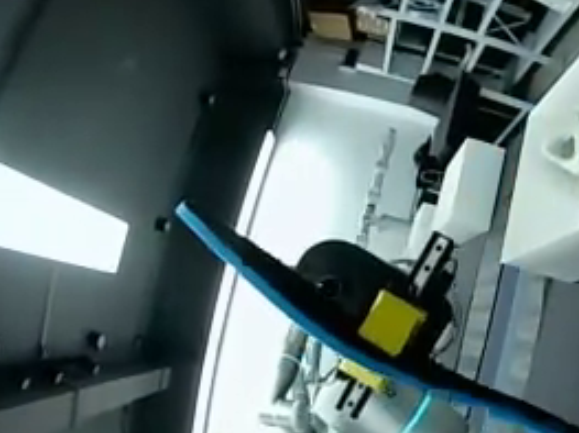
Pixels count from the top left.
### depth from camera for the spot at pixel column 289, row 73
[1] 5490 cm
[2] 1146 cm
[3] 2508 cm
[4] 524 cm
4

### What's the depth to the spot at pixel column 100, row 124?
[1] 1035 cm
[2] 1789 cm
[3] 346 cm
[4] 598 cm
3

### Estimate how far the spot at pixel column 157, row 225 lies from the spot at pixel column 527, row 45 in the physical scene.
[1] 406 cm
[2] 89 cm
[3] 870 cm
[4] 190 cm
1

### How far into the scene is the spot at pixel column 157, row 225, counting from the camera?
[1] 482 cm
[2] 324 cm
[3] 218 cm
1

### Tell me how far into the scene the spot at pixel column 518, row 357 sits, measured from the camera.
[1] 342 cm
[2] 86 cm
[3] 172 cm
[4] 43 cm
2

